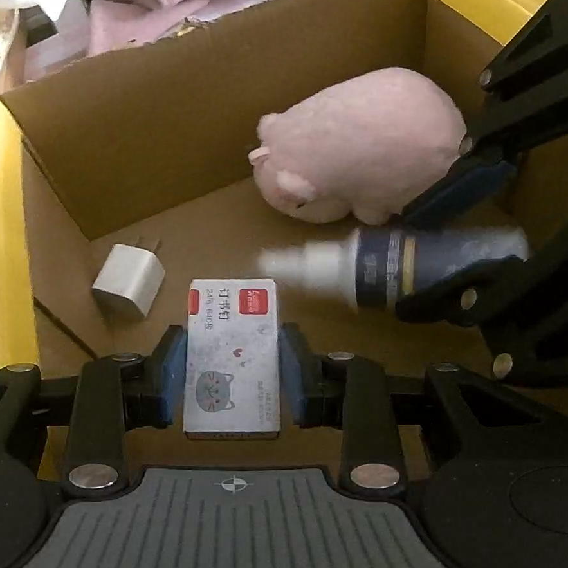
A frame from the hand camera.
Q: Which direction, right or left, is a sideways-moving arm going if it passes over the white charger plug before the pink plush pig?
A: right
Q: Does hugging the right side of the frame give less or more clearance from the white charger plug than hugging the left side?
A: more
